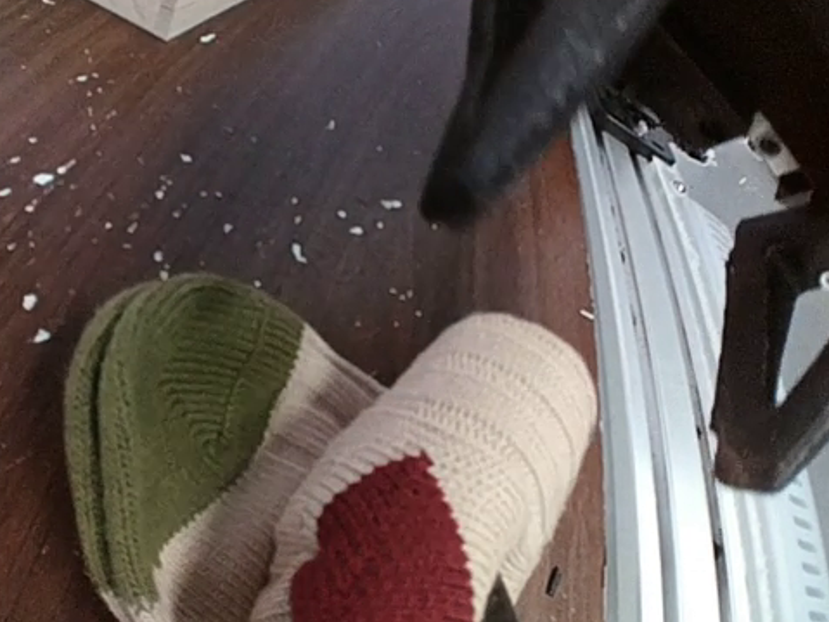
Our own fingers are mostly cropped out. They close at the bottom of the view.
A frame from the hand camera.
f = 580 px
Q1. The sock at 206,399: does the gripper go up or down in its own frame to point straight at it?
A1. You'd move up.

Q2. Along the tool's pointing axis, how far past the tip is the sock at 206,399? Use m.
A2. 0.025 m along the approach axis.

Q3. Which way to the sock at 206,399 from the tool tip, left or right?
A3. Left, no doubt.

